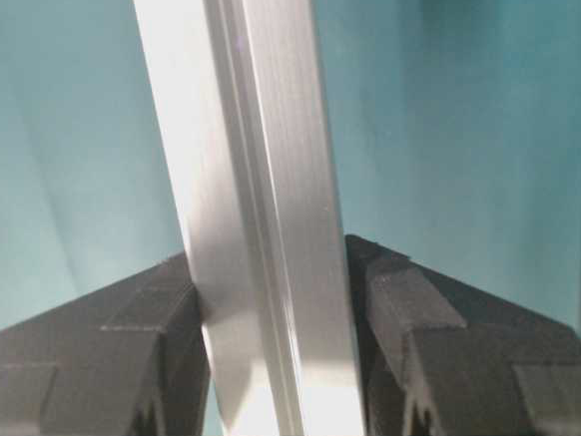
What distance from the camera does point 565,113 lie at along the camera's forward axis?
37.0 centimetres

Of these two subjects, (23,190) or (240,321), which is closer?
(240,321)

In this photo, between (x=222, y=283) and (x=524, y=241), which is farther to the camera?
(x=524, y=241)

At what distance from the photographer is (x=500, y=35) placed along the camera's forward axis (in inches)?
14.00

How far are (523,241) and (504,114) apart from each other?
0.084 metres

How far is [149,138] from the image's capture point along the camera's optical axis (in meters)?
0.392

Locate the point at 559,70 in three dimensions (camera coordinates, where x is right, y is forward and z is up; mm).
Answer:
(148, 361, 81)

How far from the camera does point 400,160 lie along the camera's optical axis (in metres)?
0.389

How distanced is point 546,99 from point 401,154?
0.279 feet

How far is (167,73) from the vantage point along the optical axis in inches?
4.26

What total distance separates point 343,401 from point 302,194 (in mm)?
42

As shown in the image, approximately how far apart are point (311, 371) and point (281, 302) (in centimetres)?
1.5

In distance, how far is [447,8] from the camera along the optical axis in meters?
0.352

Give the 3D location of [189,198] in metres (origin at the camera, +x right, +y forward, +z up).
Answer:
(-0.018, 0.114, 0.004)

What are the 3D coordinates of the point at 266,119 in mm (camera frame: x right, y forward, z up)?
(-4, 112, 17)

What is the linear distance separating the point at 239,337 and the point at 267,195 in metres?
0.028

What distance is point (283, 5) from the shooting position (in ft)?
0.348

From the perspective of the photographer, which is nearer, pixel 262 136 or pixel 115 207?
pixel 262 136

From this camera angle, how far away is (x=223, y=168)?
0.367 ft

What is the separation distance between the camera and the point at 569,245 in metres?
0.404

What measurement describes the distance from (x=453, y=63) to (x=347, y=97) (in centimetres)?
6.1
